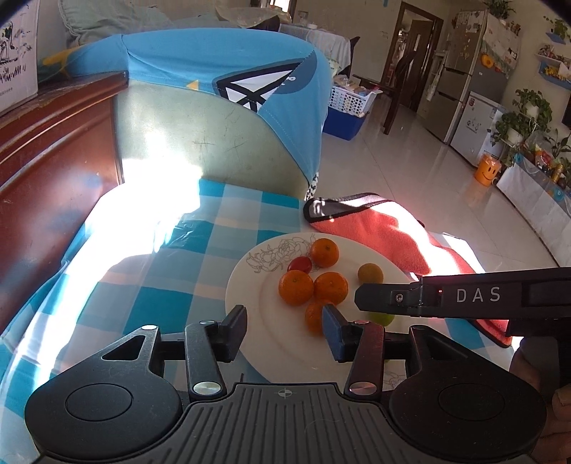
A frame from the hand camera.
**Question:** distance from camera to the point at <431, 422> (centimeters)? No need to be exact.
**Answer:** Its depth is about 4 centimeters.

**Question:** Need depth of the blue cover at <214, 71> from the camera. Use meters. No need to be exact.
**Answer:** Somewhere near 0.28 meters.

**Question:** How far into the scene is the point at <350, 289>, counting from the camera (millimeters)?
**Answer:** Roughly 273 millimeters from the viewpoint.

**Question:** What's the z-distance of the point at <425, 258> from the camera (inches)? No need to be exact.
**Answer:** Roughly 12 inches.

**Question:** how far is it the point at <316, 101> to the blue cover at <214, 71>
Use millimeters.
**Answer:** 139 millimeters

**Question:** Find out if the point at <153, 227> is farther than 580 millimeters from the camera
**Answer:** No

